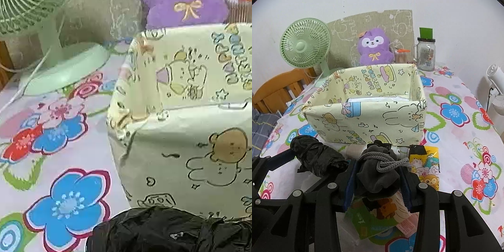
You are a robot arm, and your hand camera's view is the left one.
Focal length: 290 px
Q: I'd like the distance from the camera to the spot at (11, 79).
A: 59.2 centimetres.
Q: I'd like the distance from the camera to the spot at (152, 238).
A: 10.2 centimetres.
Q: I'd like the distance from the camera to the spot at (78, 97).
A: 41.4 centimetres.
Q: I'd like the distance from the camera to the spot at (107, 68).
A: 47.7 centimetres.
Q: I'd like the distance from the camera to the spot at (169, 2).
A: 44.3 centimetres.
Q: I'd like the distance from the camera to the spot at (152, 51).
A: 26.4 centimetres.
